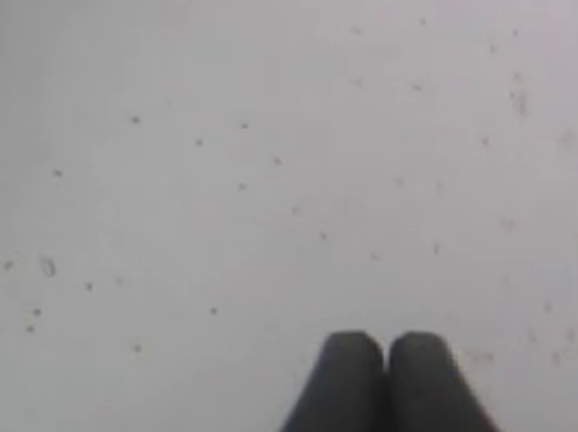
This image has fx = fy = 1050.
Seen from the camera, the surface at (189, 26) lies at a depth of 0.275 meters.
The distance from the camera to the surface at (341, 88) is 0.264 meters.
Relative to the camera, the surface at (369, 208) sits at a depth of 0.254 meters.
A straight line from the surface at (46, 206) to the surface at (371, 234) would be 0.082 meters long.
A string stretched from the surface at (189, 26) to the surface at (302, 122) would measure 0.041 meters.
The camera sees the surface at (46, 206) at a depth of 0.269 meters.
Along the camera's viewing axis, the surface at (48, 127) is 0.275 meters out.
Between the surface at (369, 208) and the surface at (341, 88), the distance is 0.032 meters.
